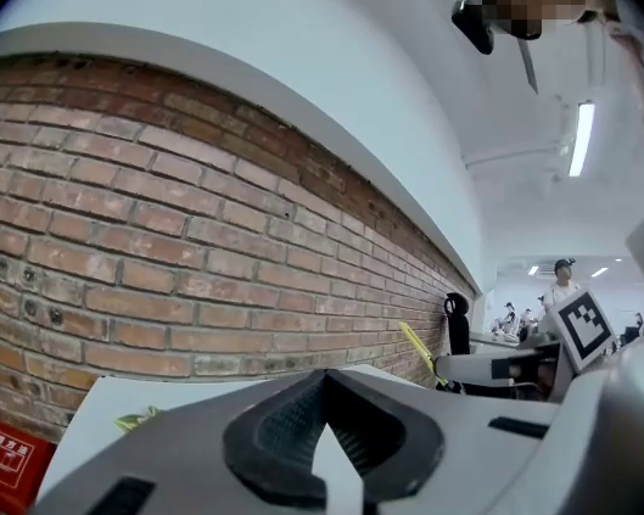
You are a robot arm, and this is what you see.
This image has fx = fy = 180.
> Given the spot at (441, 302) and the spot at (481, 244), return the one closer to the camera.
The spot at (441, 302)
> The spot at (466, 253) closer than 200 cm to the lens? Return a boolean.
True
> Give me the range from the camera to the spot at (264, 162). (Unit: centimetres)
45.2 cm
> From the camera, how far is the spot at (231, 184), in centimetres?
39.8 cm
